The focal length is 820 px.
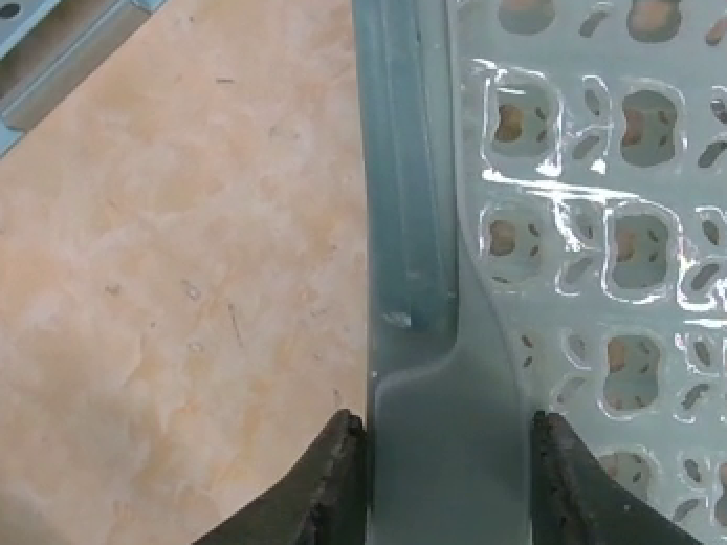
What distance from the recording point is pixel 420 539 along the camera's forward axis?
13.7 centimetres

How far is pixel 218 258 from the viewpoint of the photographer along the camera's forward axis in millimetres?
366

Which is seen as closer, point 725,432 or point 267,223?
point 725,432

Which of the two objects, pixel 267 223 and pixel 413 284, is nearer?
pixel 413 284

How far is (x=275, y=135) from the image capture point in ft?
1.17

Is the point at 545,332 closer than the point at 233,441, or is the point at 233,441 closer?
the point at 545,332

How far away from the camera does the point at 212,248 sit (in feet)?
1.20

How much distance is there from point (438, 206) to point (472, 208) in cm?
1.4

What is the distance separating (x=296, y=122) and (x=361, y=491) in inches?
9.94

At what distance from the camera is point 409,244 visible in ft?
0.43

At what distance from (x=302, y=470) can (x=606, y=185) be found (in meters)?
0.07

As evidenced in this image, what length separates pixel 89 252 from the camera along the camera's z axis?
385 millimetres

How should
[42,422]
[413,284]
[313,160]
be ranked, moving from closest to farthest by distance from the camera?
[413,284] → [313,160] → [42,422]

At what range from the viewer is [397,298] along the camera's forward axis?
13.4 centimetres

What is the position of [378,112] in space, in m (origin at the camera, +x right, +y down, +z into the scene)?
(0.003, -0.025, 0.132)

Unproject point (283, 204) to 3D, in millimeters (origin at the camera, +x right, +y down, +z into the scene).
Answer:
(-33, -28, 356)

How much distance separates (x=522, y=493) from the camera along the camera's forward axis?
0.452ft

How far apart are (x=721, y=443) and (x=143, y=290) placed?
11.33 inches

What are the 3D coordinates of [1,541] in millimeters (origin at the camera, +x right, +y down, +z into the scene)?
(-175, 131, 407)

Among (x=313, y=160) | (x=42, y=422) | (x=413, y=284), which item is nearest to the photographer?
(x=413, y=284)

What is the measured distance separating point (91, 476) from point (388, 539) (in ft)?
0.95

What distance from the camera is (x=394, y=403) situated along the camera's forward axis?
135 mm

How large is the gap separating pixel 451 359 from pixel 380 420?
0.02 metres
